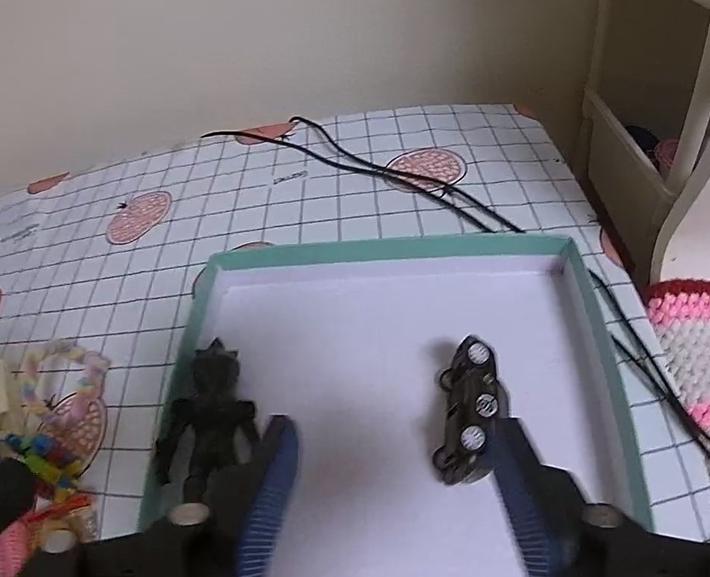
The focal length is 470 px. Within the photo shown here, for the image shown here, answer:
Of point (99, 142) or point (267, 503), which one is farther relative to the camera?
point (99, 142)

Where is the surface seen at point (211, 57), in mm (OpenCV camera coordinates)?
(-155, -243, 431)

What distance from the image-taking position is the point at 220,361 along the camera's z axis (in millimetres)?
237

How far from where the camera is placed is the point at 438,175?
365mm

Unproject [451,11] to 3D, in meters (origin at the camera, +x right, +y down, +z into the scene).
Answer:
(0.092, -0.280, 0.399)

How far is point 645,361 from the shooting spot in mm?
230

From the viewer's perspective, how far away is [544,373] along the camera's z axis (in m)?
0.233

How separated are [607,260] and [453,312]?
12.2 cm

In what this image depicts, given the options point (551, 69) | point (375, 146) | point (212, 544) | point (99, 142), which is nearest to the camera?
point (212, 544)

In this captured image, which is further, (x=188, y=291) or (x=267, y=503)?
(x=188, y=291)

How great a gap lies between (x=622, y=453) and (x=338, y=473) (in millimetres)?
139

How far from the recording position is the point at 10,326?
0.319 m

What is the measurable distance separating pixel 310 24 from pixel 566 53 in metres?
0.274

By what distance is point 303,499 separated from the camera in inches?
8.13

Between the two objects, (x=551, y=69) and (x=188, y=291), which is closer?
(x=188, y=291)

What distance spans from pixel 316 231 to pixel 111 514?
23.5 cm

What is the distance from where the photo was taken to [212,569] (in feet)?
0.222

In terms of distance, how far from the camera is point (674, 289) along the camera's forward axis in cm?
25.0

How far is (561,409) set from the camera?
0.218 meters

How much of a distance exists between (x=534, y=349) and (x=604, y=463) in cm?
7.7

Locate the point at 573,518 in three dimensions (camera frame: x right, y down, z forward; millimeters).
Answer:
(38, 41, 68)

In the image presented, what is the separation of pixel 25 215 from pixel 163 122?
0.195 metres

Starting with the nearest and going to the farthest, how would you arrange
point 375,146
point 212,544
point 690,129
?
point 212,544 → point 690,129 → point 375,146
